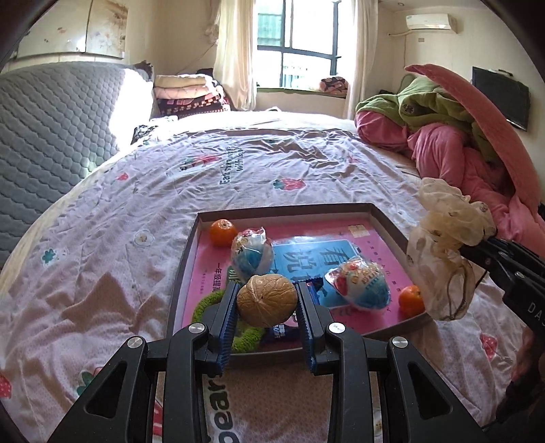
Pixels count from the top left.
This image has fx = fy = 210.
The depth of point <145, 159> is 22in.
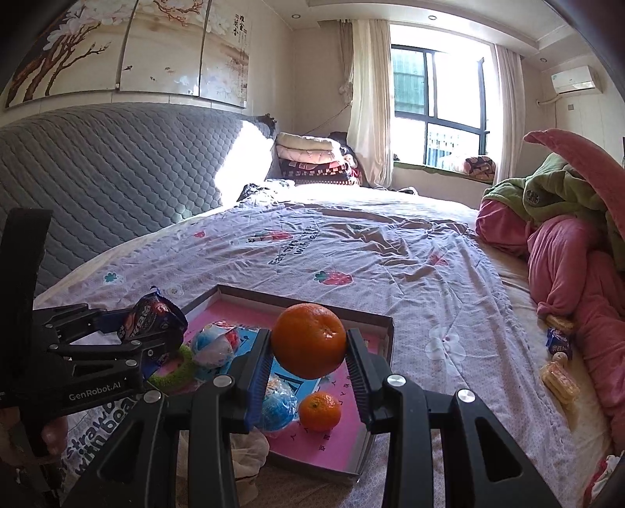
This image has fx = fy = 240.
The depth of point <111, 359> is 4in.
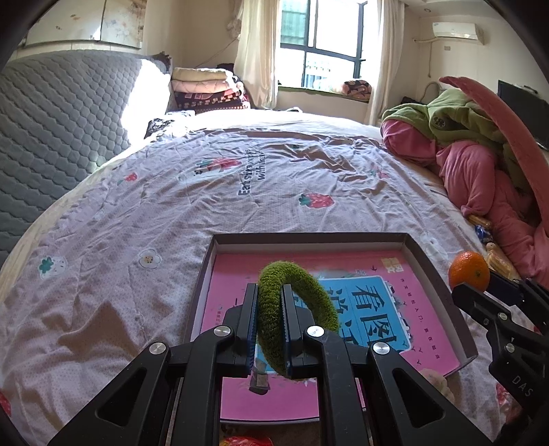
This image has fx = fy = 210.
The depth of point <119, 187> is 16in.
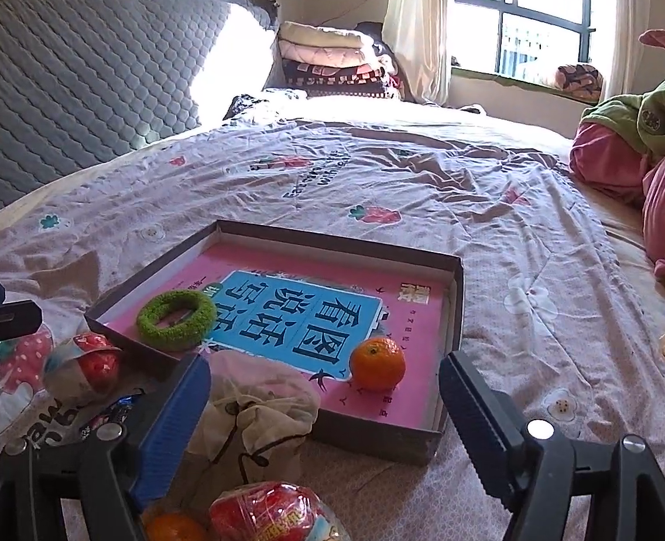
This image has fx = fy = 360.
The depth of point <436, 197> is 23in.
